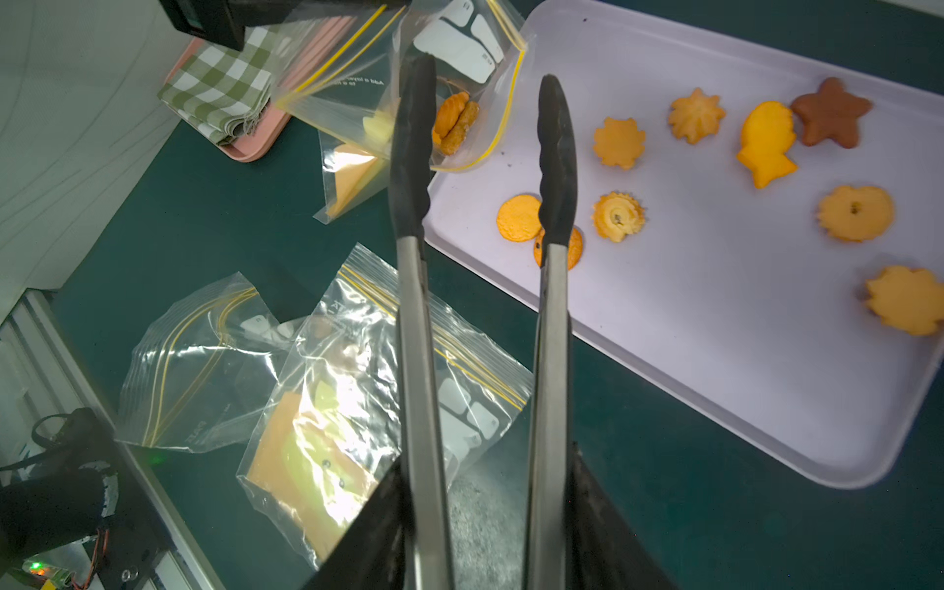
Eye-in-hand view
In the tool frame, what is the left/right and up/down move toward the dark brown star? Roughly is fine.
right 257 mm; up 87 mm
In the wrist image, what vertical offset does the sun-shaped cookie at (617, 138) have from the end effector's pointing axis? Roughly is fine.
up 67 mm
What's the approach distance from the fingertips to the dark brown star? Roughly is fine.
215 mm
So is the sun-shaped cookie at (617, 138) left of the fingers, or right of them?
right
Suppose you drive the end effector forward by 200 mm. Would you still come up short of the sun-shaped cookie at (617, 138)? (Y/N)
Y
